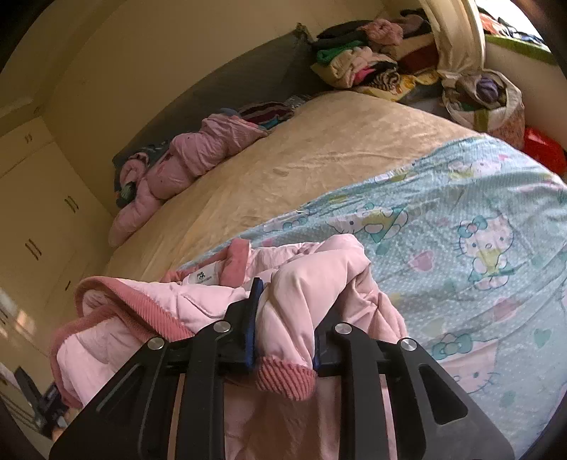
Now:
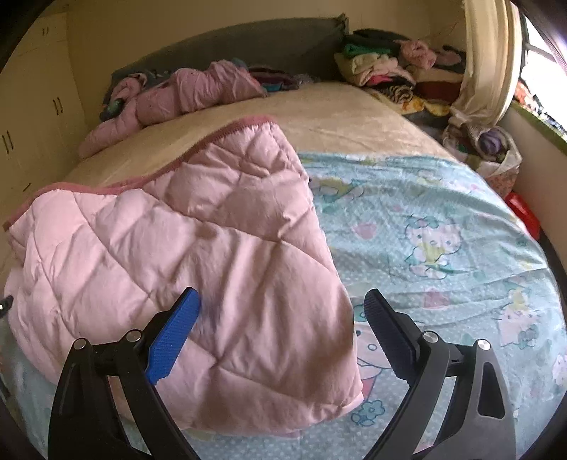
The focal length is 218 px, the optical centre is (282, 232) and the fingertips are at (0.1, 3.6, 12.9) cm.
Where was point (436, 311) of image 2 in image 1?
[507, 321]
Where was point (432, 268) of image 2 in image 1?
[494, 276]
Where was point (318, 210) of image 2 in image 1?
[371, 254]
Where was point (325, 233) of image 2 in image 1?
[386, 279]
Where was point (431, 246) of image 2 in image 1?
[488, 251]
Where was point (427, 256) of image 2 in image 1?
[487, 264]
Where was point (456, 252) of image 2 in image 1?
[511, 245]
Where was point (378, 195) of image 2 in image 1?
[422, 215]
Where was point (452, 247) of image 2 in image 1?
[505, 242]
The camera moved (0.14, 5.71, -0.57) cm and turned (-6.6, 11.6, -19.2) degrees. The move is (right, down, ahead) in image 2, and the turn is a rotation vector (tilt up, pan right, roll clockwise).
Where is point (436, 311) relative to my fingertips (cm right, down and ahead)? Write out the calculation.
Same point in image 1: (507, 321)
Lens distortion: too large to triangulate
Depth by eye: about 17.1 cm
Right of the camera: about 15.7 cm
Down from the camera: about 8.1 cm
From the fingertips = (right, down, depth) - fingertips = (15.7, 8.1, 17.1) - (0.1, 3.6, 12.9) = (15.6, 4.5, 4.2) cm
Is that point where the fingertips would close? no
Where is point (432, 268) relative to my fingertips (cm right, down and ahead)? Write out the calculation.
Same point in image 1: (494, 276)
Lens distortion: too large to triangulate
Depth by eye: about 20.8 cm
Right of the camera: about 17.5 cm
Down from the camera: about 4.2 cm
From the fingertips = (right, down, depth) - fingertips = (17.5, 4.2, 20.8) - (0.1, 3.6, 12.9) = (17.4, 0.6, 7.9) cm
Is that point where the fingertips would close? no
